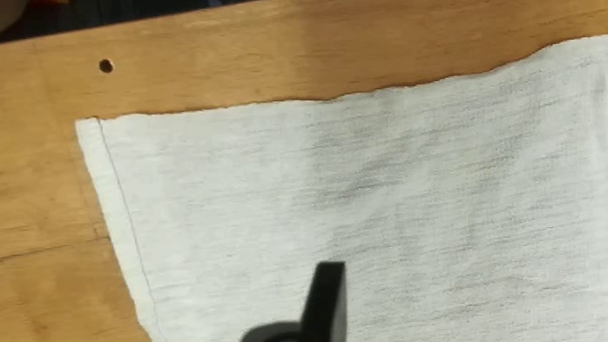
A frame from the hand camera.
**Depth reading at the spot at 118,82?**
448 millimeters or so.

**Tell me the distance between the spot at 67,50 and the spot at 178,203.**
124 millimeters or so.

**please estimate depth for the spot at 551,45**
435 millimeters.

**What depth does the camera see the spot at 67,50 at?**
The camera is 445 millimeters from the spot at 67,50.

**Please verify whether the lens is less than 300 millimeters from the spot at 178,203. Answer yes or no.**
no

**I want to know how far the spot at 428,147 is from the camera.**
Estimated at 453 millimeters.

